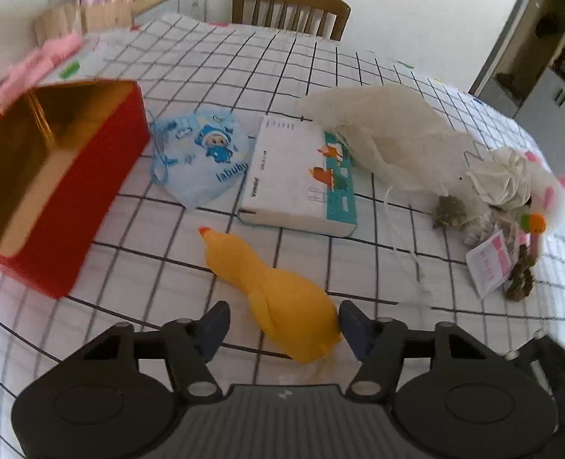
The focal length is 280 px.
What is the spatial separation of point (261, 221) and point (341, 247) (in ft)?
0.210

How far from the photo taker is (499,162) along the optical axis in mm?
239

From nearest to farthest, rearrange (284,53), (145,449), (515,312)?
1. (145,449)
2. (515,312)
3. (284,53)

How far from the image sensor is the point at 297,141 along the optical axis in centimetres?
23.6

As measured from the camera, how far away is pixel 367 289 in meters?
0.195

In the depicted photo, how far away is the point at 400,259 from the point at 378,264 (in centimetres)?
2.2

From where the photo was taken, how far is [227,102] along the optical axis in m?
0.292

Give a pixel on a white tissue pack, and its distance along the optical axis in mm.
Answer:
(302, 175), 213 mm

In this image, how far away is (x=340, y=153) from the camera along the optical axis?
0.236 metres

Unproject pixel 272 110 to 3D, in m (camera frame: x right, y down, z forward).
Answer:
(-0.012, -0.132, 0.292)

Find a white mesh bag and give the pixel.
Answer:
[392, 132]

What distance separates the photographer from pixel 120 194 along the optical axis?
0.679 ft

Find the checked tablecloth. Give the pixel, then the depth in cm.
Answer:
[146,260], 18.1 cm

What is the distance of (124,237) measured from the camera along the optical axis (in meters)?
0.187

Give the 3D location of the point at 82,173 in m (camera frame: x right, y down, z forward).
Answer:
(-0.137, -0.040, 0.153)

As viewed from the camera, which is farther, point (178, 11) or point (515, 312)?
point (178, 11)

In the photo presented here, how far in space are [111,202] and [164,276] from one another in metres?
0.085

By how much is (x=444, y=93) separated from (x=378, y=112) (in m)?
0.357

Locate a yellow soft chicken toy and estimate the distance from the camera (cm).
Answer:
(276,286), 14.6 cm

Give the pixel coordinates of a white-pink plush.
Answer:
(542, 203)

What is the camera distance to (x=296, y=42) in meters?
0.421

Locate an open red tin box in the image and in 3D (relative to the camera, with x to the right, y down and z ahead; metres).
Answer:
(52, 171), at (-0.238, -0.063, 0.213)

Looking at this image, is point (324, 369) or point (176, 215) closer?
point (324, 369)
